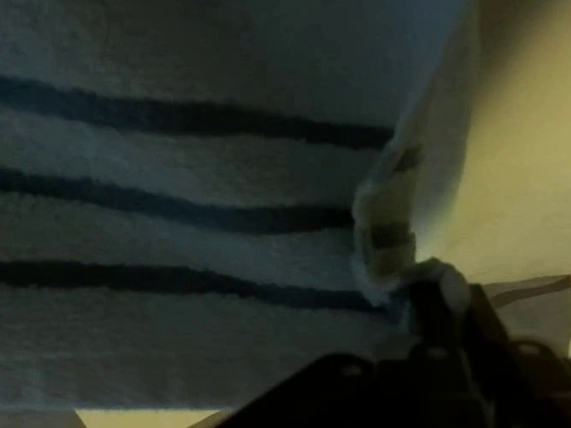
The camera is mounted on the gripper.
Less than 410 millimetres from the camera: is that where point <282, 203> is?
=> yes
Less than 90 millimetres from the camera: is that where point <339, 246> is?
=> no
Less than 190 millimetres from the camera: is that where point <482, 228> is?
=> no
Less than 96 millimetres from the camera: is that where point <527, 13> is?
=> no
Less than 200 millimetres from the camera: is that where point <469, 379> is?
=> yes
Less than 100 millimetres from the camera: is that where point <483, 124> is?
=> no
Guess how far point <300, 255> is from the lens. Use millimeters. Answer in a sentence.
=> Measured from the camera, point <300, 255> is 187 millimetres away.
